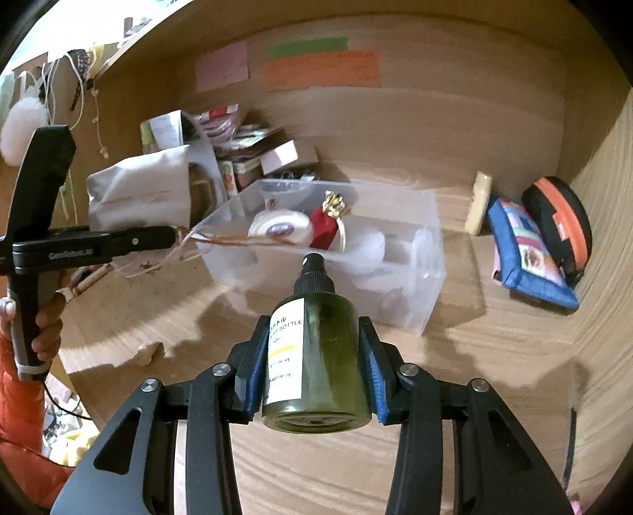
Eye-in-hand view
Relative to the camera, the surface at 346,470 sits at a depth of 12.4 cm.
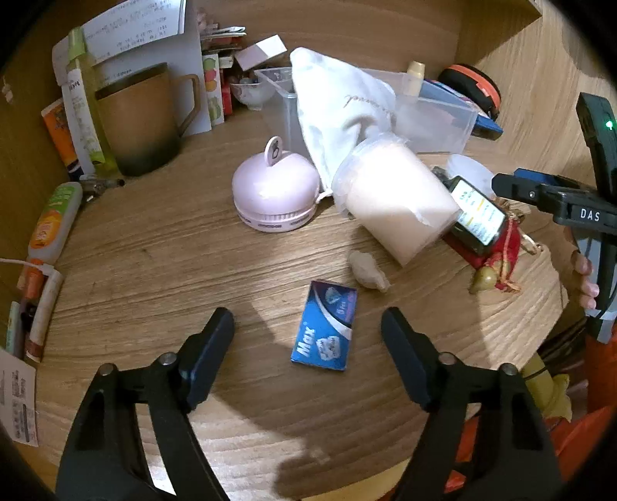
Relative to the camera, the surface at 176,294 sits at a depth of 14.2 cm.
